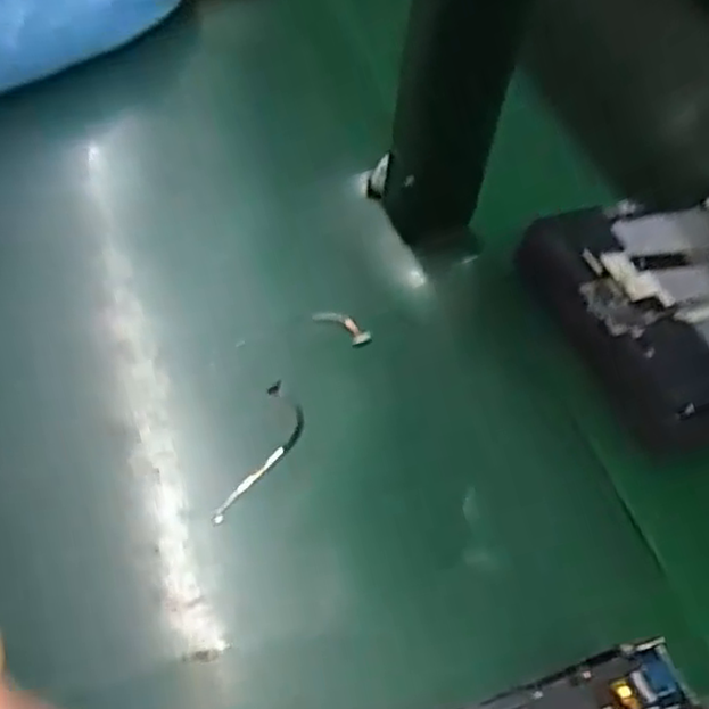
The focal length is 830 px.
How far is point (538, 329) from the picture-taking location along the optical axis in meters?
0.46

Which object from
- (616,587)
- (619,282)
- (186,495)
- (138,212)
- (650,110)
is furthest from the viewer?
(650,110)

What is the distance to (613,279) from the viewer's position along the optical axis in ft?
1.57

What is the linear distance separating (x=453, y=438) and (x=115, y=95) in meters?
0.39

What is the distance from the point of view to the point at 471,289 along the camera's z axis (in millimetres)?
476

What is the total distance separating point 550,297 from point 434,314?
62 millimetres

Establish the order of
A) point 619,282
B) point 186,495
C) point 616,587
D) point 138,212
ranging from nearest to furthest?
point 186,495 → point 616,587 → point 619,282 → point 138,212

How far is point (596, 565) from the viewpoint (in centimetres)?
42.4

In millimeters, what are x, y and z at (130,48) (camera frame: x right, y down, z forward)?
(-170, -226, 635)

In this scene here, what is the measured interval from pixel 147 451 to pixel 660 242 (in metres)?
0.32

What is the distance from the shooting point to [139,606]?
13.66 inches

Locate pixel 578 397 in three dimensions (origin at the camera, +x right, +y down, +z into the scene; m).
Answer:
(0.112, 0.024, 0.432)

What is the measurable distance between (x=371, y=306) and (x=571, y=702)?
0.788 feet

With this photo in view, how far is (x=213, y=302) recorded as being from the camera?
485 mm

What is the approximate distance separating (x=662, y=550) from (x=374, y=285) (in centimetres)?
20.8

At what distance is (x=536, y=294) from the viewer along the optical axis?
0.47 metres

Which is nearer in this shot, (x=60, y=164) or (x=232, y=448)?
(x=232, y=448)

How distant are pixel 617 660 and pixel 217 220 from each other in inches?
14.12

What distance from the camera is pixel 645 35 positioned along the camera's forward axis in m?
0.96

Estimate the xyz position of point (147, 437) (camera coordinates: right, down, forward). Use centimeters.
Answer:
(-10.3, 4.2, 40.0)

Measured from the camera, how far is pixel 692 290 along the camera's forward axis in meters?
0.48

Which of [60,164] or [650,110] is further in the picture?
[650,110]

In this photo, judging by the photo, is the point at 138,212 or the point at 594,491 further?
the point at 138,212
